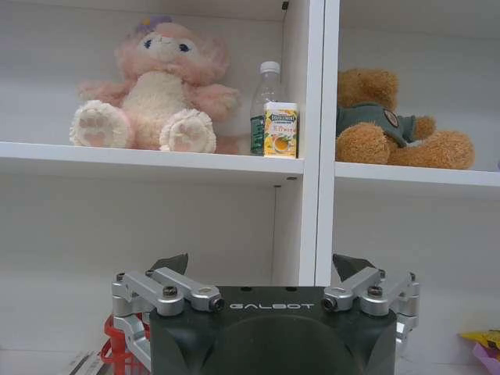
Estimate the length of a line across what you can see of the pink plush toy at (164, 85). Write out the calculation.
Real size ≈ 22.0 cm
Edges: (98, 82), (237, 90)
Apparent size = sqrt((237 - 98)^2 + (90 - 82)^2) = 139 px
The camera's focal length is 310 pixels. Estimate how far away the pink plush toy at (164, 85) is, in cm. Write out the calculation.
Depth = focal length * real size / apparent size = 310 * 22.0 / 139 = 49.1 cm
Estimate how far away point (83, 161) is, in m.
0.35
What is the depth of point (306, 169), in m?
0.36
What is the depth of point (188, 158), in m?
0.36
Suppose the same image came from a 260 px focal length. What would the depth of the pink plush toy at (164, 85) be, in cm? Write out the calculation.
Depth = focal length * real size / apparent size = 260 * 22.0 / 139 = 41.2 cm
